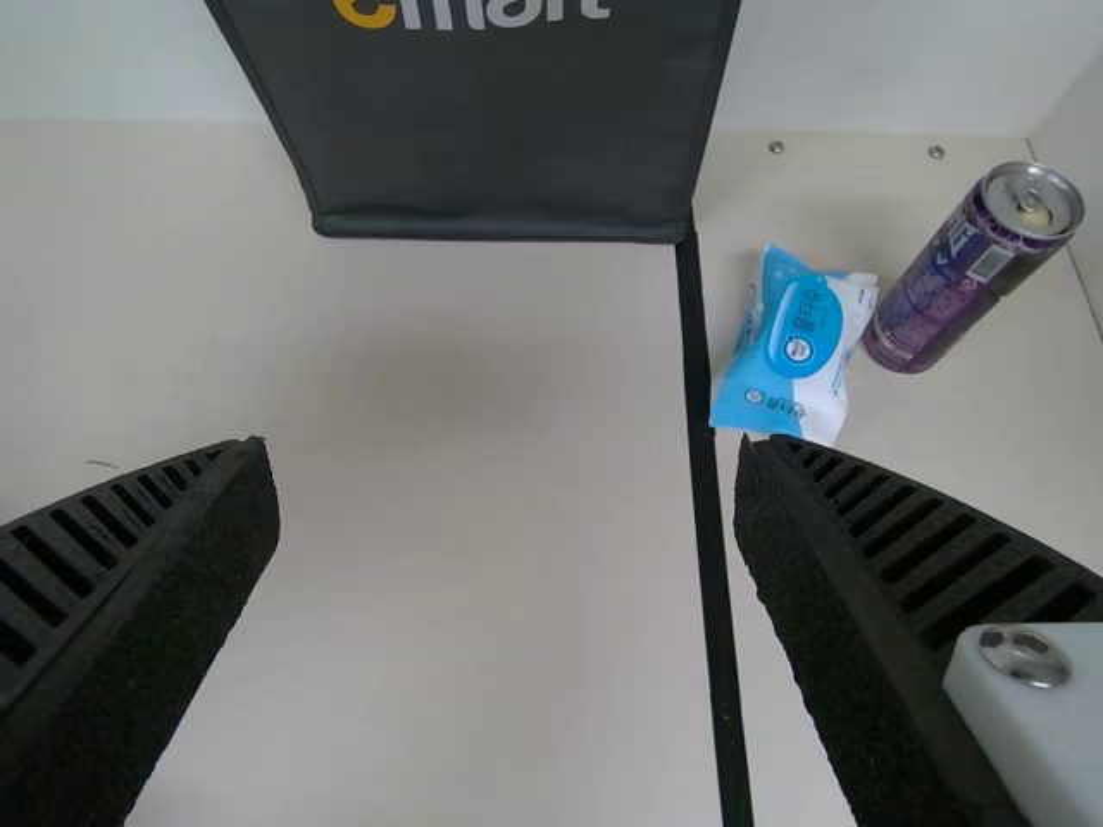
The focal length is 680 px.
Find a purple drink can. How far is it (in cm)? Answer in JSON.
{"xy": [1021, 214], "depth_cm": 36.4}
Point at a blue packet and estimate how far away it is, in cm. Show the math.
Pixel: (805, 319)
Opposite edges: (740, 335), (846, 366)
Apparent size = √((846 - 740)² + (366 - 335)²) = 110 px
Physical size ≈ 7.2 cm
Distance = focal length × physical size / apparent size = 680 × 7.2 / 110 = 44.5 cm
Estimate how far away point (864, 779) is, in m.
0.07
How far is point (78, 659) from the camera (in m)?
0.07
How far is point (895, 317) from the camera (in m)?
0.46
